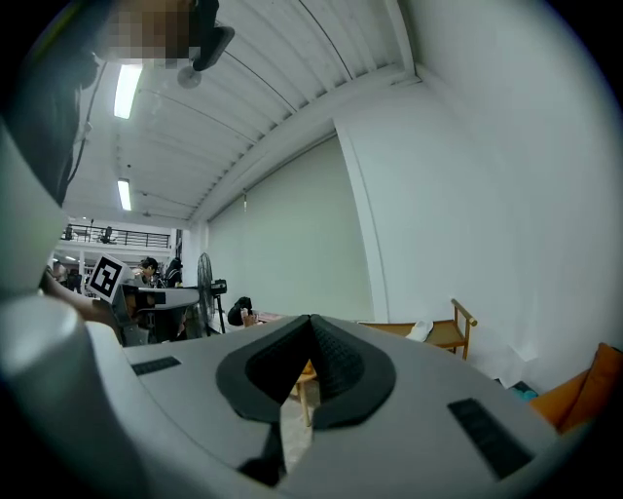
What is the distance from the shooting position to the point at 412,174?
2.780ft

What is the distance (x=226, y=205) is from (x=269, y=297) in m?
1.946

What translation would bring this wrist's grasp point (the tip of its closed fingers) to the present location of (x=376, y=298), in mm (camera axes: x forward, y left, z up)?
(841, -448, -319)

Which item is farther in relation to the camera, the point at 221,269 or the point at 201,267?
the point at 221,269

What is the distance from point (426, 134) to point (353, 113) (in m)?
0.694

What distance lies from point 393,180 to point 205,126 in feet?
6.770

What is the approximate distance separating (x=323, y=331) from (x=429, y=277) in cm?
101.4

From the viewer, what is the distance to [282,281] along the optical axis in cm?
163.0

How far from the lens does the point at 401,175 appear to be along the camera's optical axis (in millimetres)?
888

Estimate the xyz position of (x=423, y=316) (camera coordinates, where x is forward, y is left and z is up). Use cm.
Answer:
(77.1, -72.2, -46.2)

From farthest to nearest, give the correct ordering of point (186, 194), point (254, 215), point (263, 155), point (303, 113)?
point (186, 194) → point (254, 215) → point (263, 155) → point (303, 113)

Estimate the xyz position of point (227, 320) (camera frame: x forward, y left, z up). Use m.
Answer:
(2.005, 1.361, -1.192)

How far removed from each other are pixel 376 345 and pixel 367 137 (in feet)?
4.609

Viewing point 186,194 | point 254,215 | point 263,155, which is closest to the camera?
point 263,155

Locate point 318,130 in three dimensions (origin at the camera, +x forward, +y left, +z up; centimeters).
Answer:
(133.3, -6.3, 122.3)

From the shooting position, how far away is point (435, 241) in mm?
766

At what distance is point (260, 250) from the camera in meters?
1.867

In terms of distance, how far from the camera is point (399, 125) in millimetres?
874

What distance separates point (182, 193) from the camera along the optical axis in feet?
7.307

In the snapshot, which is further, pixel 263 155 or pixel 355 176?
pixel 263 155

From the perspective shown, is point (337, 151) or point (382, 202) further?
point (337, 151)

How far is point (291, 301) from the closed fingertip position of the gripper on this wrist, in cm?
156.7

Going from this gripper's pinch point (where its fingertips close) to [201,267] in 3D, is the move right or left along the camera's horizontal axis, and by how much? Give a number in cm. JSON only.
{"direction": "left", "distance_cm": 115.5}

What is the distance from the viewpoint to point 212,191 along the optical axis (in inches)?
93.21

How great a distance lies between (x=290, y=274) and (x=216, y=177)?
2110mm

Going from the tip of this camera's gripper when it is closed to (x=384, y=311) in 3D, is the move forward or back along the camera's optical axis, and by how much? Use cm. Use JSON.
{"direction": "forward", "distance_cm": 80.0}

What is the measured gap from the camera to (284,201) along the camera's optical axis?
167.2cm
